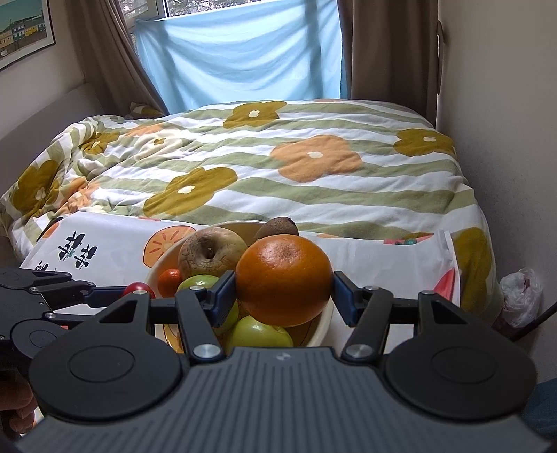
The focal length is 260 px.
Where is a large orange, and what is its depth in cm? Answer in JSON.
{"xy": [284, 279], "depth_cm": 11.8}
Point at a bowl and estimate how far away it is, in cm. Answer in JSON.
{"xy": [322, 322], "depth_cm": 20.2}
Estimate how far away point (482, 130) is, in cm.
69.8
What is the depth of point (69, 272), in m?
0.311
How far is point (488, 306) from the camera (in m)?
0.417
